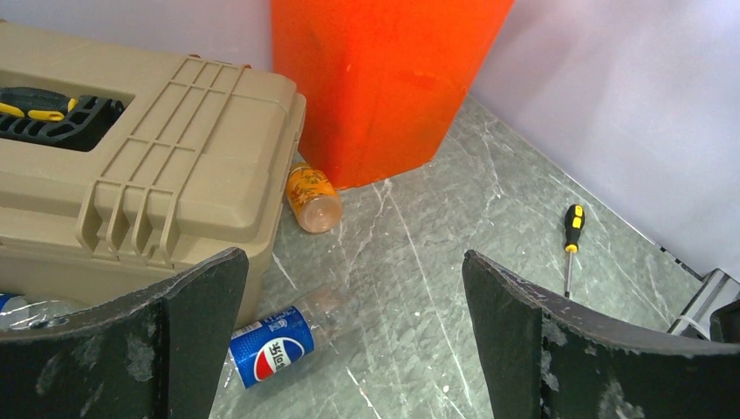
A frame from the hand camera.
i need the depth for the surface at x=220, y=297
A rough figure will do.
Answer: 12 cm
Quick one: depth of the surface at x=298, y=63? A rough figure will do.
Answer: 55 cm
How far is the surface at x=220, y=297 located from the surface at x=702, y=249? A rough figure will do.
Answer: 85 cm
How far off is the surface at x=507, y=367 from the surface at x=348, y=395? A rough figure will do.
Answer: 35 cm
i need the depth for the surface at x=445, y=280
A rough figure will do.
Answer: 53 cm
how much further back is the surface at x=702, y=249 compared to the surface at x=470, y=28
A rough figure will do.
Answer: 20 cm
